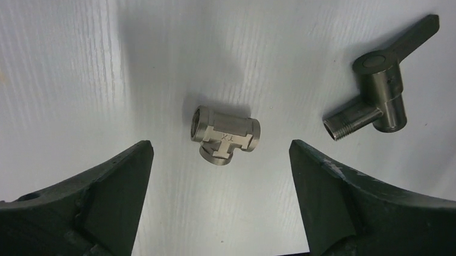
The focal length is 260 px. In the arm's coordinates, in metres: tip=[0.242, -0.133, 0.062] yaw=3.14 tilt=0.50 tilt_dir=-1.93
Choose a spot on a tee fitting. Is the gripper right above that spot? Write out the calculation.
Tee fitting: pixel (225, 136)
Going straight down, the gripper lands at: (212, 120)
Offset right in the image: about 0.009 m
Offset up in the image: about -0.012 m
Image right, in the arm's axes = (cos(yaw), sin(yaw)) = (cos(3.14), sin(3.14)) = (-1.000, 0.002)
Image up, in the arm's axes = (-sin(yaw), cos(yaw)) = (-0.002, -1.000)
Move = offset right * image right + offset up * image up = 0.009 * (-1.000, 0.002) + (-0.012) * (-0.002, -1.000) = (-0.009, 0.012) m
New position = tip + move = (0.242, -0.133) + (-0.009, 0.012) = (0.233, -0.121) m
Distance to move = sqrt((-0.009)^2 + 0.012^2) = 0.015 m
Lined up (within 0.02 m)? 0.015 < 0.02, so yes
